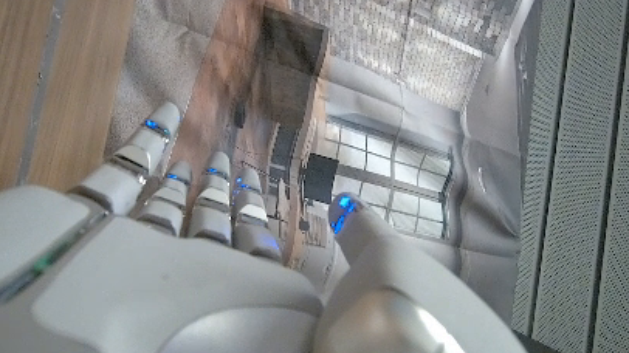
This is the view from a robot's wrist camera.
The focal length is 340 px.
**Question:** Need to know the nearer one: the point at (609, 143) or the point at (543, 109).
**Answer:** point at (609, 143)

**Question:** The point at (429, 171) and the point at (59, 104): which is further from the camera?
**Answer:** point at (429, 171)

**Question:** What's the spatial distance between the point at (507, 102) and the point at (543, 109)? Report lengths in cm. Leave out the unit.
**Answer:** 91.7

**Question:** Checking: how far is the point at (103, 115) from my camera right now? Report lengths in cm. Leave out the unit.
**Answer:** 40.5

